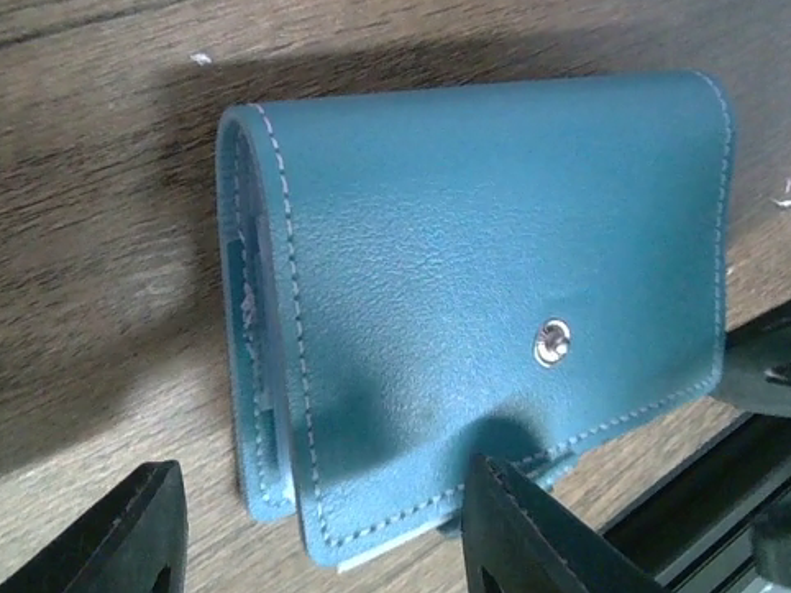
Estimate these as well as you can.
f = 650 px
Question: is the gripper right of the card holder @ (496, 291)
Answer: no

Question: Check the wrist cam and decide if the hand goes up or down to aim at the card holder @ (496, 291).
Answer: up

